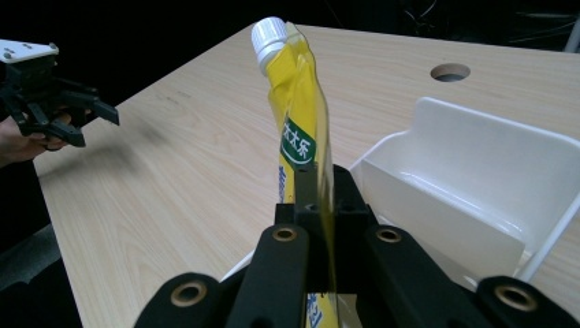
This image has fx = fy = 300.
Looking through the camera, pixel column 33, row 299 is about 434mm away.
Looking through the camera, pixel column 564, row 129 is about 294mm away.
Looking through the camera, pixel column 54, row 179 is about 500mm away.
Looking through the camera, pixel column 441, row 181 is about 279mm away.
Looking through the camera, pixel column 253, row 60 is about 610mm away.
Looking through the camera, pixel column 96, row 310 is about 297mm away.
